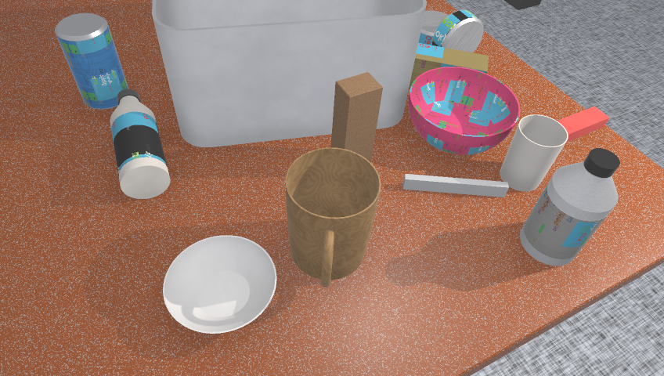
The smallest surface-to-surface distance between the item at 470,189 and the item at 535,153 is 1.4 centimeters.
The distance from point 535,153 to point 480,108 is 16.3 centimeters.
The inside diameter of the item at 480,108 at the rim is 14.9 centimeters.
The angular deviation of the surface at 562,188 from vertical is 36°.
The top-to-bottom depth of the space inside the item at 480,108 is 5.7 centimeters.
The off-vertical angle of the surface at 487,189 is 2°.
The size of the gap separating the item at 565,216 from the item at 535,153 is 4.5 centimeters.
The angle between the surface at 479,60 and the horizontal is 0°.
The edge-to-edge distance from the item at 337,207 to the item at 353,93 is 6.9 centimeters.
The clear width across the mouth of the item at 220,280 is 11.4 centimeters.
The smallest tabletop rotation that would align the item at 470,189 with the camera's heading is 90°.
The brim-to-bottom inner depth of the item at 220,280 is 2.6 centimeters.
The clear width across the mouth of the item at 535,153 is 5.8 centimeters.
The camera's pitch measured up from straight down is 41°.
